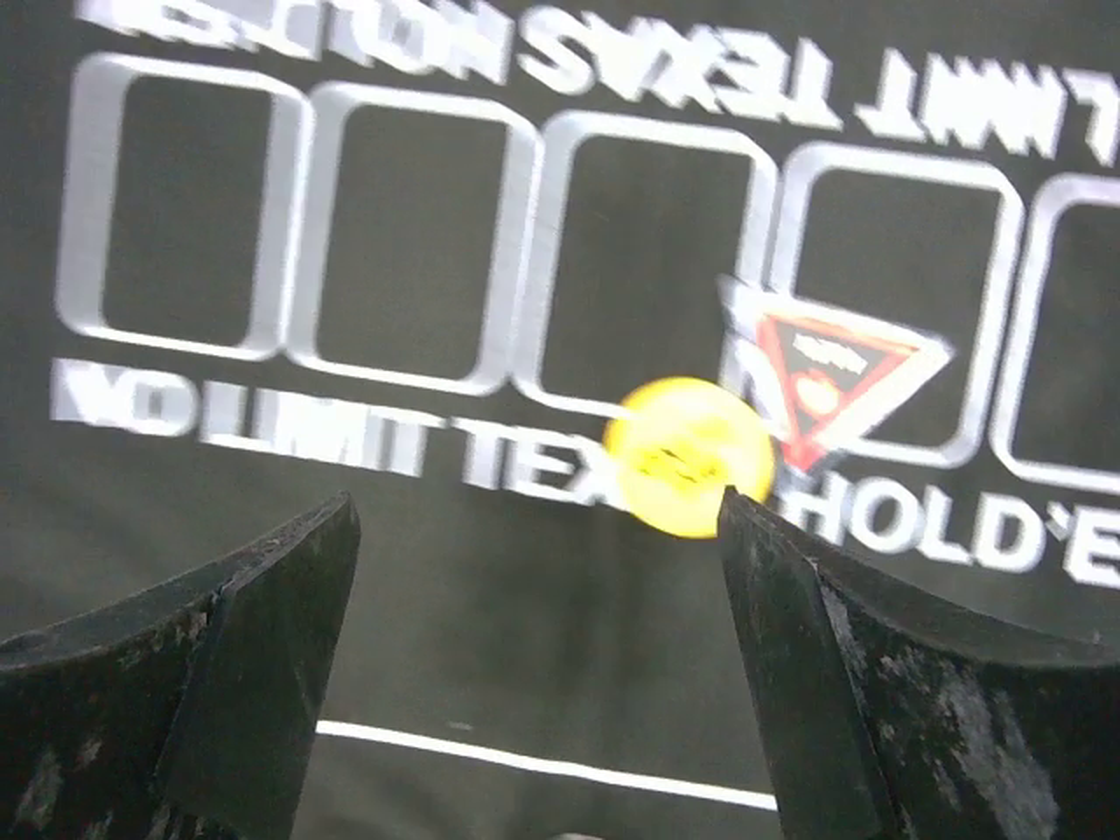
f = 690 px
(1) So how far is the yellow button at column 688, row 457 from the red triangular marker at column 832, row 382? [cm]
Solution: 5.3
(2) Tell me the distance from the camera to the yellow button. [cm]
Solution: 22.7
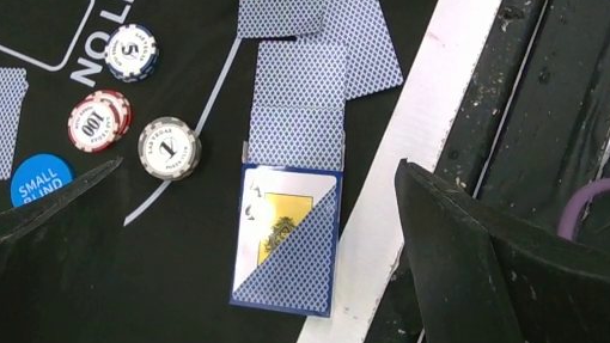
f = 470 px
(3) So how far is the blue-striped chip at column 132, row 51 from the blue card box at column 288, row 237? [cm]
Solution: 17.5
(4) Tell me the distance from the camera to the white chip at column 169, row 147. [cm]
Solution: 31.5
